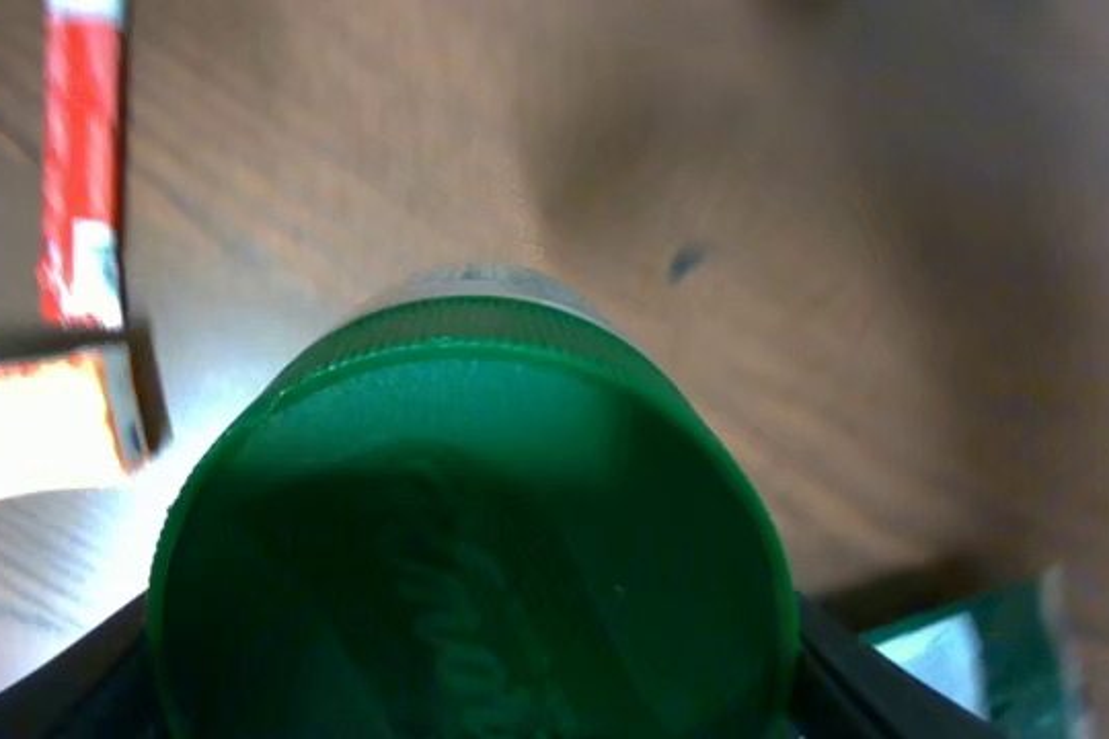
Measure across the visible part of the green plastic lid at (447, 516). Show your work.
Actual span ≈ 5.8 cm
Endpoints: (168, 518), (766, 515)
Span in the image = √((766 − 168)² + (518 − 515)²) = 598 px
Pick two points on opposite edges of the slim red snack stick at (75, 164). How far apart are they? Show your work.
Actual span ≈ 3.0 cm
Endpoints: (44, 164), (118, 164)
Span in the image = 118 − 44 = 74 px
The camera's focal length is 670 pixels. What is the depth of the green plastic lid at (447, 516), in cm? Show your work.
Depth = focal length × actual span ÷ span in the image = 670 × 5.8 ÷ 598 = 6.5 cm
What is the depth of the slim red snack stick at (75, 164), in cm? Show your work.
Depth = focal length × actual span ÷ span in the image = 670 × 3.0 ÷ 74 = 27.2 cm
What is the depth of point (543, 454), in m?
0.06
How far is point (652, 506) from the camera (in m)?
0.06
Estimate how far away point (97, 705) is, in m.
0.07
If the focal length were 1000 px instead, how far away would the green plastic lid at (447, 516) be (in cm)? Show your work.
Depth = focal length × actual span ÷ span in the image = 1000 × 5.8 ÷ 598 = 9.7 cm
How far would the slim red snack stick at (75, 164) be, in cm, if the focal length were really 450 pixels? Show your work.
Depth = focal length × actual span ÷ span in the image = 450 × 3.0 ÷ 74 = 18.2 cm
